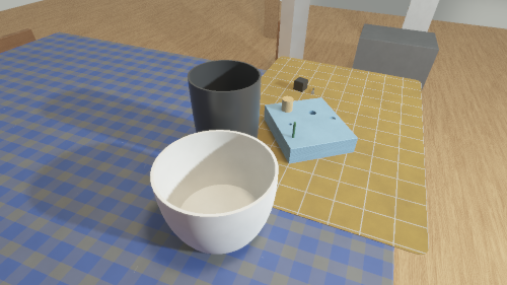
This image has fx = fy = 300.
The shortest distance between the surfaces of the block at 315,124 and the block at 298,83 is 79 mm.
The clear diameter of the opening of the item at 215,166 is 135 mm.
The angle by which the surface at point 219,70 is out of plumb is 0°.
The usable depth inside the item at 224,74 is 134 mm.
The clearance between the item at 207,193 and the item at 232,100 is 17 mm.
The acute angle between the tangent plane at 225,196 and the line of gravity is 90°.
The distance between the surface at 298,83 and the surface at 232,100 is 311 mm.
